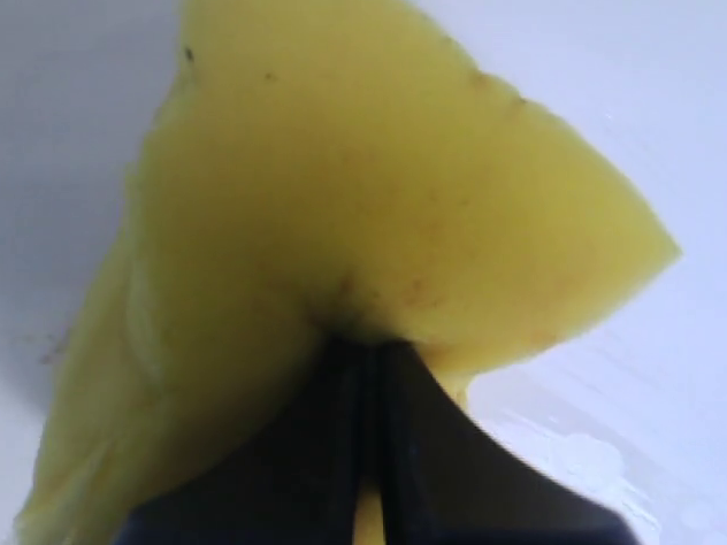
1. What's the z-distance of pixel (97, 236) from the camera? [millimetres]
126
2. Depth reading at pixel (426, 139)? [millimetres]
133
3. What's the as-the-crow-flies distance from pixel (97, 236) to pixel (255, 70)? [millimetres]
51
